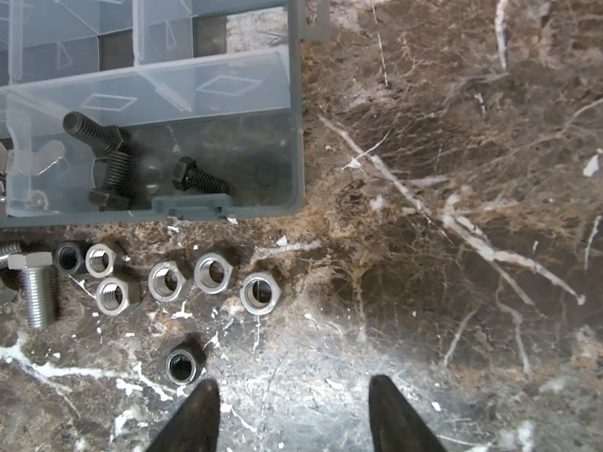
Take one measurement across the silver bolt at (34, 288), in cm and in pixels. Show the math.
Actual size: about 4.8 cm
Edges: (29, 253), (41, 328)
Apparent size = sqrt((41 - 29)^2 + (328 - 253)^2) = 76 px
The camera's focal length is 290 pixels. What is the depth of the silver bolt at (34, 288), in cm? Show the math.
Depth = focal length * actual size / apparent size = 290 * 4.8 / 76 = 18.3 cm
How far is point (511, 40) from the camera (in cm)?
16.4
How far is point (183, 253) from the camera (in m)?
0.193
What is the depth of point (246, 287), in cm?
17.2
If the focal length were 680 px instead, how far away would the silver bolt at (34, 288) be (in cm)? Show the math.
Depth = focal length * actual size / apparent size = 680 * 4.8 / 76 = 42.9 cm
